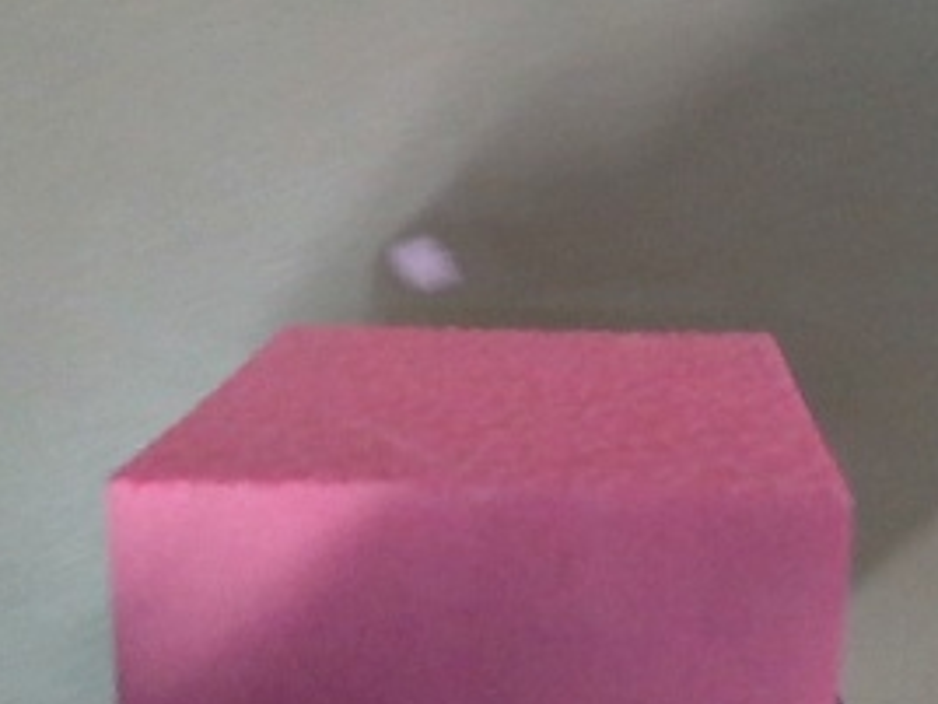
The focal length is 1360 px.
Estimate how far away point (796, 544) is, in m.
0.108
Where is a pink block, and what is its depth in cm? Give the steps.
Position in the image: (484, 604)
Endpoints: (120, 695), (834, 695)
Apparent size = 834 - 120 = 714 px
True size ≈ 5.8 cm
Depth = focal length × true size / apparent size = 1360 × 5.8 / 714 = 11.0 cm
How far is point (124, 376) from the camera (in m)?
0.198
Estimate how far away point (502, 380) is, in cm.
14.5
